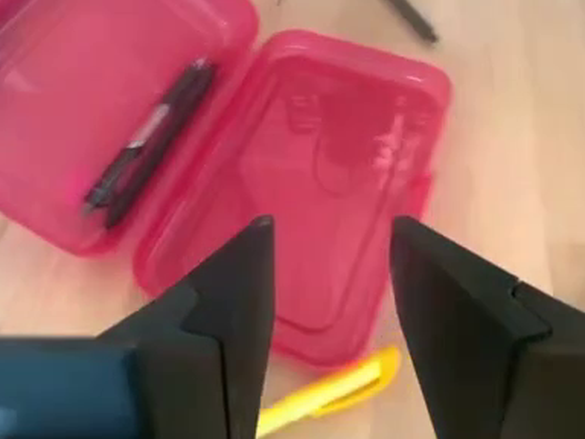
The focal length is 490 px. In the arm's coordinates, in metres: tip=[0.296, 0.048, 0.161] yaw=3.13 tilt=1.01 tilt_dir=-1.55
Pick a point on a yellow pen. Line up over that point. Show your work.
Yellow pen: pixel (361, 381)
Going straight down, the gripper lands at: (326, 409)
Gap right in the image ≈ 0.018 m
Gap up in the image ≈ 0.012 m
Image right, in the arm's axes = (cos(yaw), sin(yaw)) = (cos(3.13), sin(3.13)) = (-1.000, 0.012)
Image up, in the arm's axes = (-sin(yaw), cos(yaw)) = (-0.012, -1.000)
Move = gap right × image right + gap up × image up = 0.018 × (-1.000, 0.012) + 0.012 × (-0.012, -1.000) = (-0.018, -0.012) m
Target = tip + move = (0.296, 0.048) + (-0.018, -0.012) = (0.278, 0.036) m
Distance to move = √((-0.018)² + (-0.012)²) = 0.022 m
Lined up already (within 0.02 m)? 0.022 ≥ 0.02, so no
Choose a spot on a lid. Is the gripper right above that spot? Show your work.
Lid: pixel (15, 107)
Going straight down, the gripper lands at: (326, 409)
Gap right in the image ≈ -0.173 m
Gap up in the image ≈ 0.151 m
Image right, in the arm's axes = (cos(yaw), sin(yaw)) = (cos(3.13), sin(3.13)) = (-1.000, 0.012)
Image up, in the arm's axes = (-sin(yaw), cos(yaw)) = (-0.012, -1.000)
Move = gap right × image right + gap up × image up = -0.173 × (-1.000, 0.012) + 0.151 × (-0.012, -1.000) = (0.171, -0.153) m
Target = tip + move = (0.296, 0.048) + (0.171, -0.153) = (0.467, -0.105) m
Distance to move = √(0.171² + (-0.153)²) = 0.229 m
Lined up (within 0.02 m)? 0.229 ≥ 0.02, so no
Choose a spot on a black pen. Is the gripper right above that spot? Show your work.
Black pen: pixel (185, 104)
Going straight down, the gripper lands at: (326, 409)
Gap right in the image ≈ -0.087 m
Gap up in the image ≈ 0.191 m
Image right, in the arm's axes = (cos(yaw), sin(yaw)) = (cos(3.13), sin(3.13)) = (-1.000, 0.012)
Image up, in the arm's axes = (-sin(yaw), cos(yaw)) = (-0.012, -1.000)
Move = gap right × image right + gap up × image up = -0.087 × (-1.000, 0.012) + 0.191 × (-0.012, -1.000) = (0.085, -0.192) m
Target = tip + move = (0.296, 0.048) + (0.085, -0.192) = (0.381, -0.144) m
Distance to move = √(0.085² + (-0.192)²) = 0.210 m
Lined up (within 0.02 m)? 0.210 ≥ 0.02, so no
